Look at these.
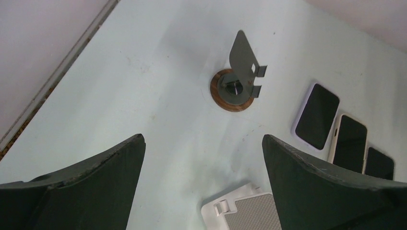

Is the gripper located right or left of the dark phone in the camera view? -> left
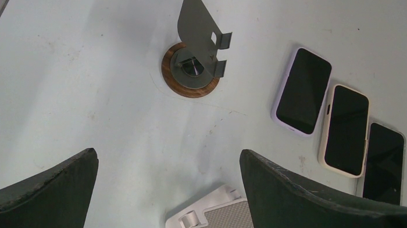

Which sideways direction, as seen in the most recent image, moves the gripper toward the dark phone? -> right
